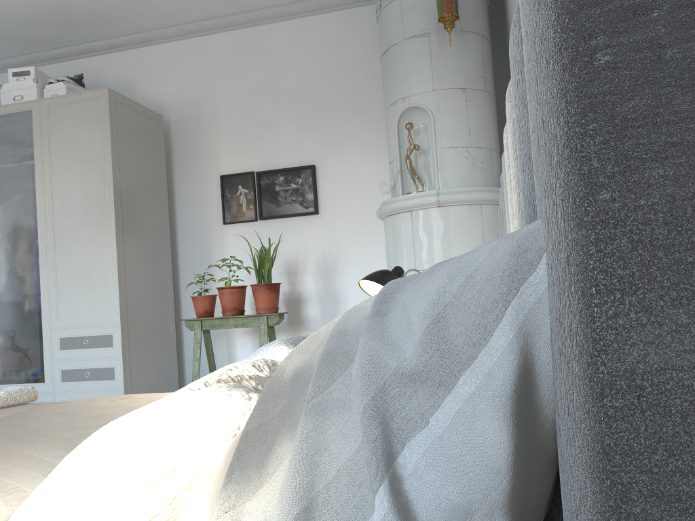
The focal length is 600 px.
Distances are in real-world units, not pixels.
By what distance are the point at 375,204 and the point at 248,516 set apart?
3.55m

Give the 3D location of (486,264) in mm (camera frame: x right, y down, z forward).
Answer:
(87, -5, 377)

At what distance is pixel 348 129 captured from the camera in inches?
157

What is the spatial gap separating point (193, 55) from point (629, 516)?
4.48 meters

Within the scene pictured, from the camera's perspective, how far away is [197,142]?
423 cm

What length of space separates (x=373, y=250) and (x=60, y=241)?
192 centimetres

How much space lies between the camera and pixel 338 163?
399 centimetres

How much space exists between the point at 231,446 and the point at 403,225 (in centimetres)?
266

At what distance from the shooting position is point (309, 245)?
4015 mm

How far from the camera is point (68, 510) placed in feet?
2.16

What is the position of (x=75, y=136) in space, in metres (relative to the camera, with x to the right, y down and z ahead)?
(-1.63, -0.81, 3.61)

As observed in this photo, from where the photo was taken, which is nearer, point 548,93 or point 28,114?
point 548,93

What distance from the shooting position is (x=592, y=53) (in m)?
0.27

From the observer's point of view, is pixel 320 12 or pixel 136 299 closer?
pixel 136 299

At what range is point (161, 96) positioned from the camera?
14.1 feet

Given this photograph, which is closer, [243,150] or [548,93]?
[548,93]

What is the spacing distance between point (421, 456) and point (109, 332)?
3444mm

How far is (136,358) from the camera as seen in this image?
363cm

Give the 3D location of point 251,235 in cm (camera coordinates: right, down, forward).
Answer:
(-66, -25, 412)

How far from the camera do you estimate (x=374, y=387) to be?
40 centimetres

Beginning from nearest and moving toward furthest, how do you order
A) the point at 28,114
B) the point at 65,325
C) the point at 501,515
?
1. the point at 501,515
2. the point at 65,325
3. the point at 28,114

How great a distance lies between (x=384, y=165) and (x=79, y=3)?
2191 mm

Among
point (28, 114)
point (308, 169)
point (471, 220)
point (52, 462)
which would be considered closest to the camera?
point (52, 462)
